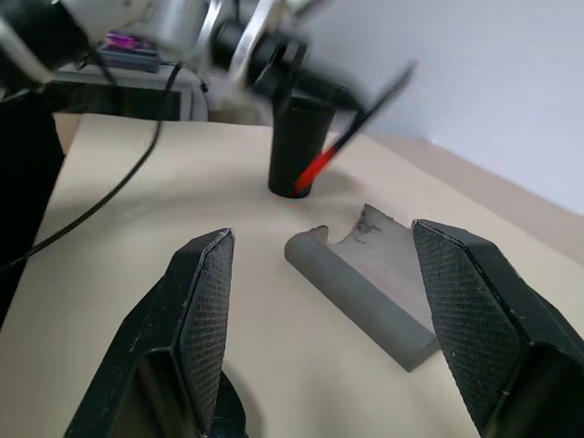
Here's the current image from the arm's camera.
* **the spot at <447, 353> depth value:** 81 millimeters
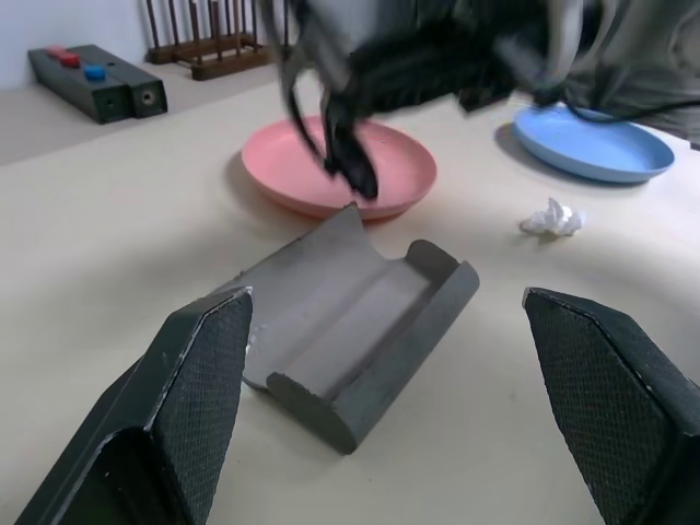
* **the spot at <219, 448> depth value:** 77 millimeters
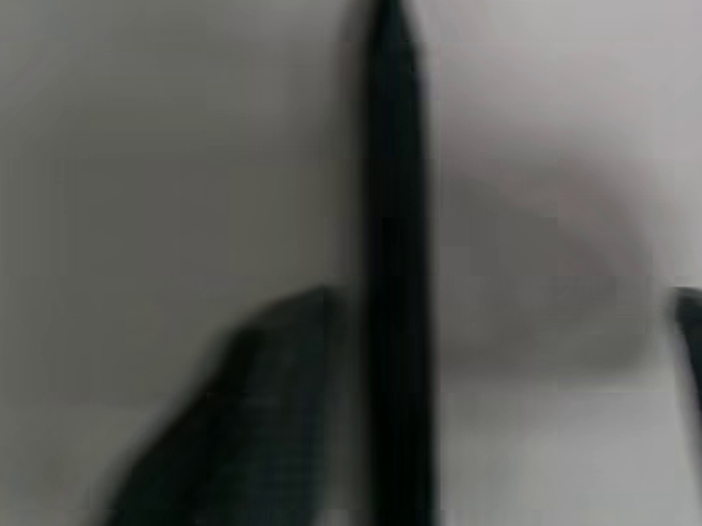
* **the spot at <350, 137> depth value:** 101 millimeters
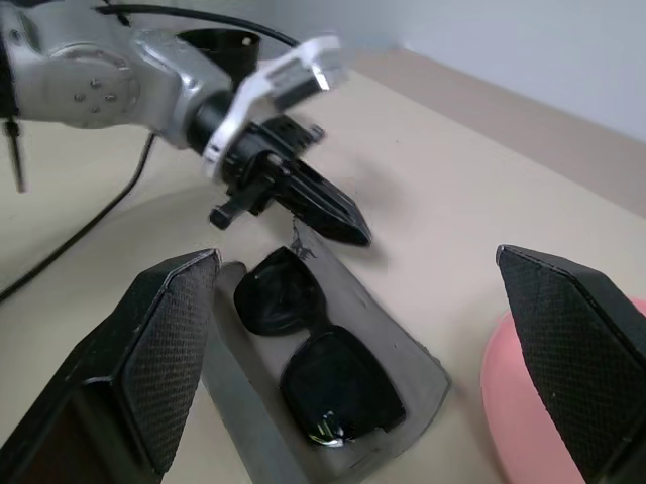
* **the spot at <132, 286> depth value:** 74 millimeters
